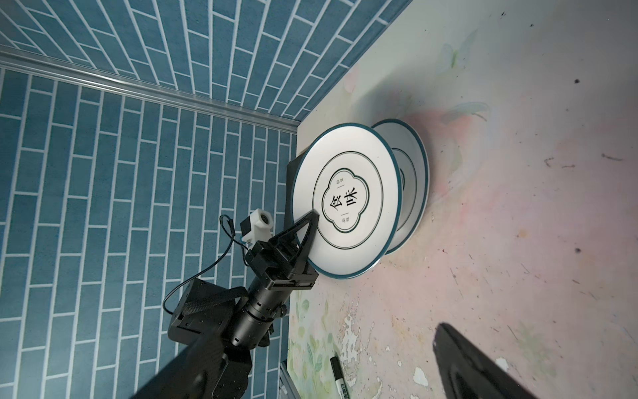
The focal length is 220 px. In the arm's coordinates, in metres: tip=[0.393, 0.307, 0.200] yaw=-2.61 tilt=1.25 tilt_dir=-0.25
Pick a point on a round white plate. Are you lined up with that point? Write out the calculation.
Round white plate: pixel (345, 200)
Where the gripper would land if it went straight down: (541, 307)
Error right in the picture ≈ -0.132 m
Error up in the picture ≈ 0.104 m
Picture right, in the arm's axes = (cos(yaw), sin(yaw)) = (cos(-2.61), sin(-2.61)) = (-0.862, -0.507)
Picture up, in the arm's axes = (-sin(yaw), cos(yaw)) = (0.507, -0.862)
Move = error right × picture right + error up × picture up = -0.132 × (-0.862, -0.507) + 0.104 × (0.507, -0.862) = (0.167, -0.023) m
New position = tip + move = (0.393, 0.307) + (0.167, -0.023) = (0.560, 0.284) m
Distance to move = √(0.167² + (-0.023)²) = 0.169 m
Lined up (within 0.02 m)? 0.169 ≥ 0.02, so no
